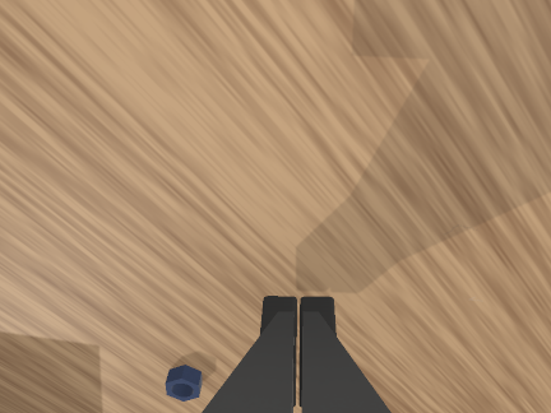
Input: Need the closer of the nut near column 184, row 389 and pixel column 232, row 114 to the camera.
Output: pixel column 232, row 114
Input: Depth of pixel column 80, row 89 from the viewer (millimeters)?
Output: approximately 104 mm
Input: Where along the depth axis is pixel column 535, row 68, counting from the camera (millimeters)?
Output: approximately 94 mm
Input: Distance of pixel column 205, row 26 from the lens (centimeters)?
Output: approximately 9.5 cm
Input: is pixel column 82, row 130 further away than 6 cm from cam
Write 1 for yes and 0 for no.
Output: 1
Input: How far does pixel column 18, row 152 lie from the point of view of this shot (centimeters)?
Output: approximately 11.3 cm
